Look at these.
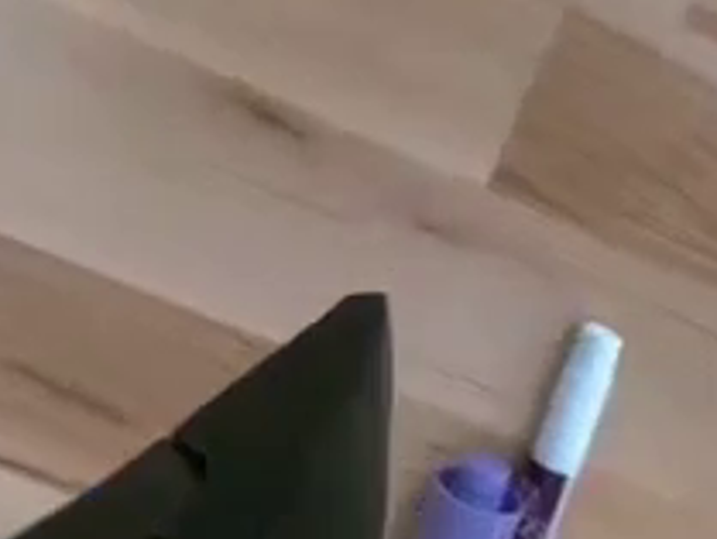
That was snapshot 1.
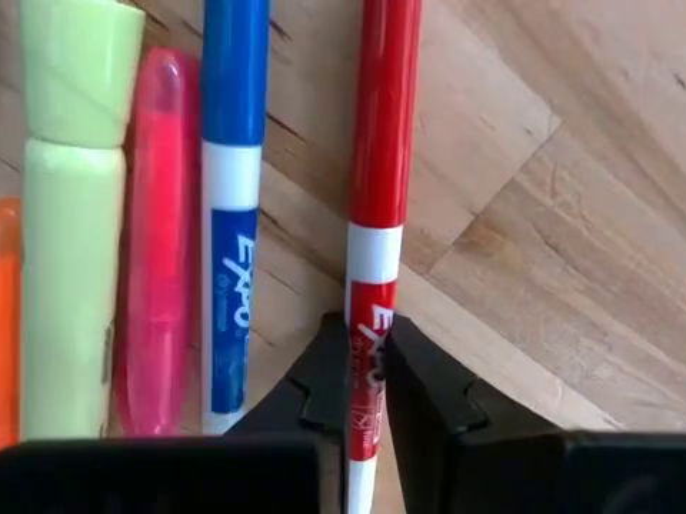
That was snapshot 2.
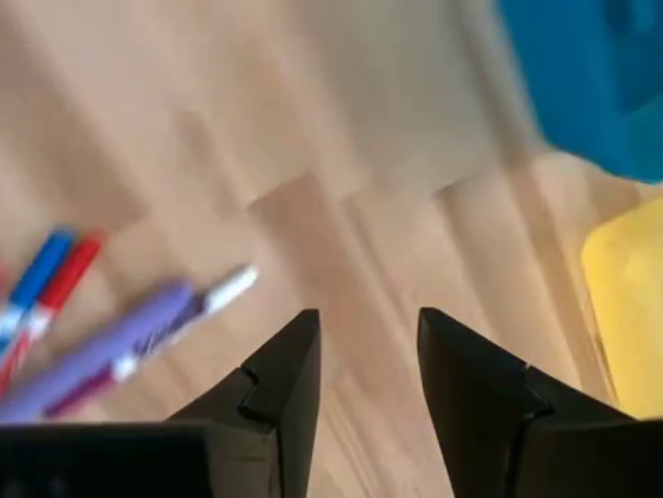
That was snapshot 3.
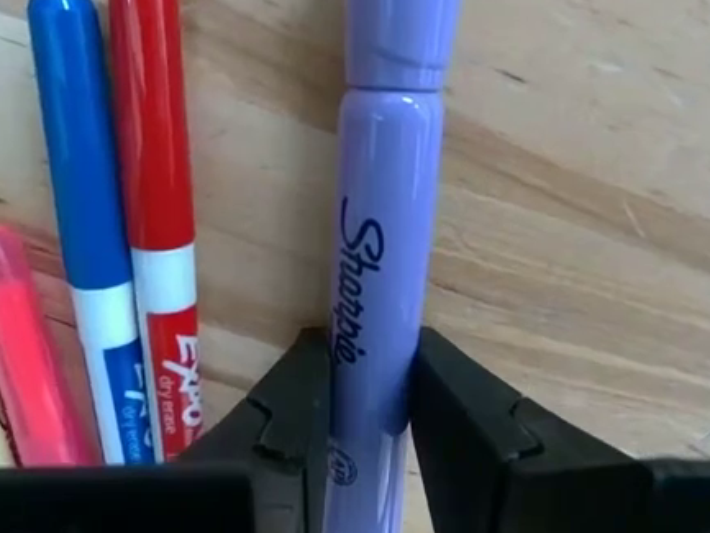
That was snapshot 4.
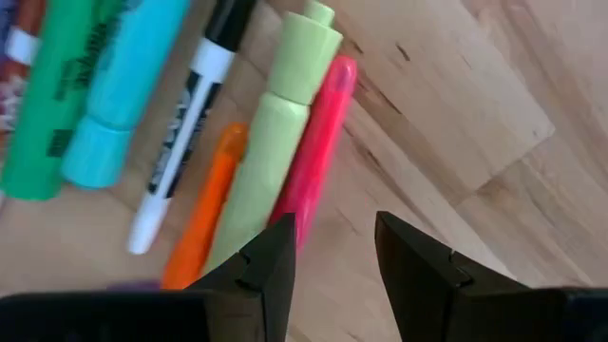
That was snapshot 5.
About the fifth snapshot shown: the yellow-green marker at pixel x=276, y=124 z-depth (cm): 9.9
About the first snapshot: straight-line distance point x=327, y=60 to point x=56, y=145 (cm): 5.3
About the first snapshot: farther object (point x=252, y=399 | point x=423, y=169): point x=423, y=169
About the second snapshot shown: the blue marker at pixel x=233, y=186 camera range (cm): 8.6
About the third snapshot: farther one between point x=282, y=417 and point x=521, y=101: point x=521, y=101
